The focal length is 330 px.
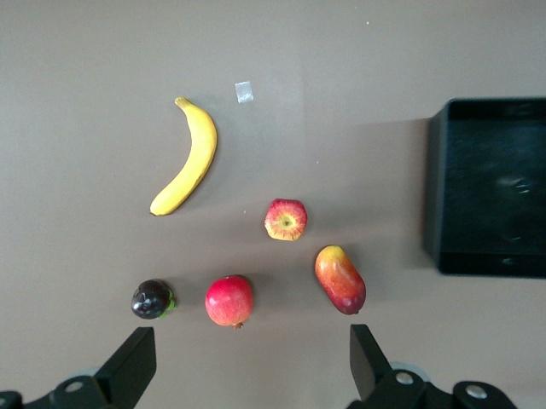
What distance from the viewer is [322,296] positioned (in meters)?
0.580

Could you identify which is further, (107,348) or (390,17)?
(107,348)

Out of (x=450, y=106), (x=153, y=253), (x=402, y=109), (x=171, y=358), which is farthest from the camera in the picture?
(x=171, y=358)

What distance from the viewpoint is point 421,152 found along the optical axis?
1.751 ft

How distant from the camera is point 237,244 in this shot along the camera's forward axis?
0.562 meters

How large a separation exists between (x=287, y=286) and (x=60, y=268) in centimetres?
39.4

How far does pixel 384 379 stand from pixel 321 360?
1.794ft

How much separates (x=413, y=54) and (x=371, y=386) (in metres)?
0.522

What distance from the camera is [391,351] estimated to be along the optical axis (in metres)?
0.602

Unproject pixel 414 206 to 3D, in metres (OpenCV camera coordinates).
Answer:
(0.231, -0.003, 0.550)

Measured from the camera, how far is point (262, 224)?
55.5 centimetres

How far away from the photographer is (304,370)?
608 mm

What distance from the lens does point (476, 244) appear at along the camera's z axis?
22.14 inches

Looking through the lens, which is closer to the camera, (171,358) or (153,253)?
(153,253)

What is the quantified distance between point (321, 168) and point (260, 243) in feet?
0.528

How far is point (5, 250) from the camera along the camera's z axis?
1.840 ft

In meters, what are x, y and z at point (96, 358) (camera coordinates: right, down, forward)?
(-0.328, 0.275, 0.600)

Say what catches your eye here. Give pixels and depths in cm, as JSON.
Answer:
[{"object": "box", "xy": [490, 188], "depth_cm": 54.5}]
